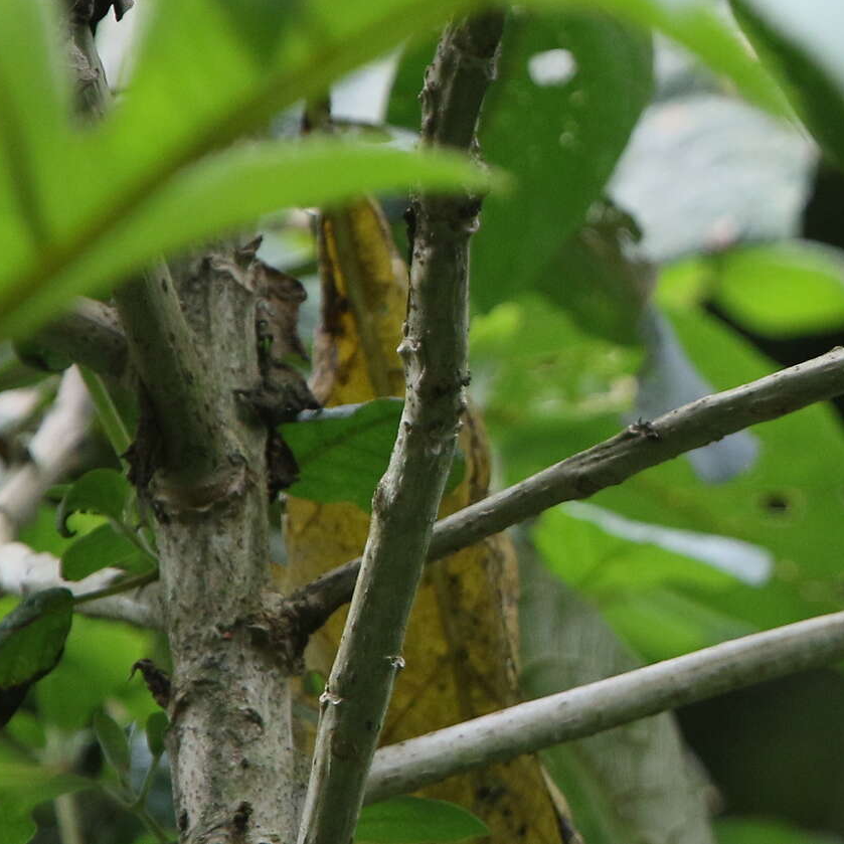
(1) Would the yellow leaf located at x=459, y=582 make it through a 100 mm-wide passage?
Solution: yes
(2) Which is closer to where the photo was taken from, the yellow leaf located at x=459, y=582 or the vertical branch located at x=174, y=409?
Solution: That would be the vertical branch.
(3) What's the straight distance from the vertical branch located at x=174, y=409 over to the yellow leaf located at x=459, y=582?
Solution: roughly 176 mm
